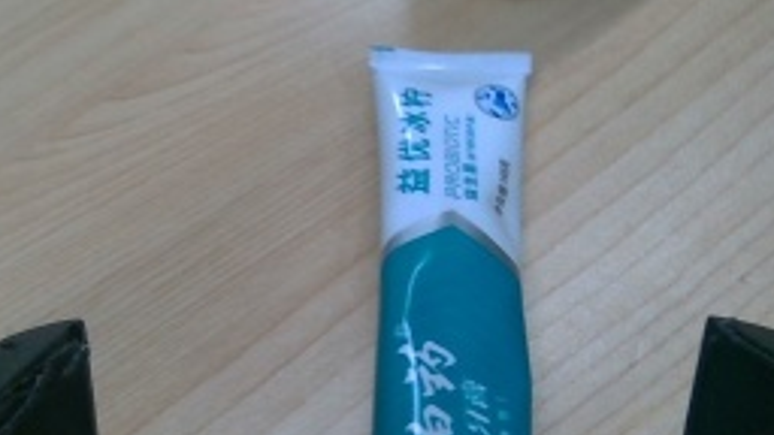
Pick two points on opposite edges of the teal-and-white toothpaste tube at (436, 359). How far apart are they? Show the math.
Physical span ≈ 3.4 cm
Endpoints: (376, 359), (527, 359)
Span in pixels = 527 − 376 = 151 px
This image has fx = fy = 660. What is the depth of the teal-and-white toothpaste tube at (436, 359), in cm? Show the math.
Distance from the camera = focal length × physical span / span in pixels = 660 × 3.4 / 151 = 14.9 cm
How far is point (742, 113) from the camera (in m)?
0.178
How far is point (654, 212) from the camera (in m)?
0.171
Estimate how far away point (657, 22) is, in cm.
19.5
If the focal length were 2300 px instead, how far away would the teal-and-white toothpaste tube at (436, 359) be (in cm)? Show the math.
Distance from the camera = focal length × physical span / span in pixels = 2300 × 3.4 / 151 = 51.8 cm
